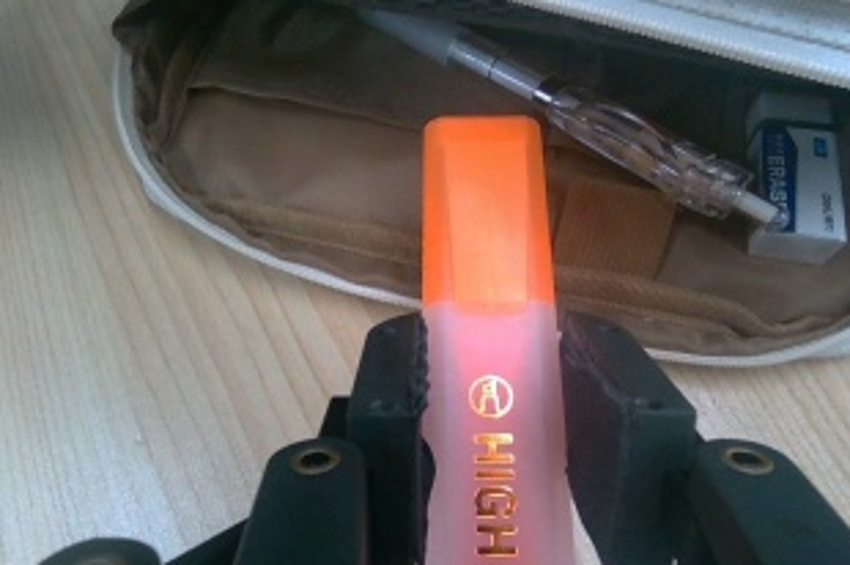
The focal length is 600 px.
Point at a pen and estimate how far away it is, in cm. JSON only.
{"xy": [700, 179], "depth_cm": 13.1}
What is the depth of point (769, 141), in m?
0.140
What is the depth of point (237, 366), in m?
0.154
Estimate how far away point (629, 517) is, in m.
0.072
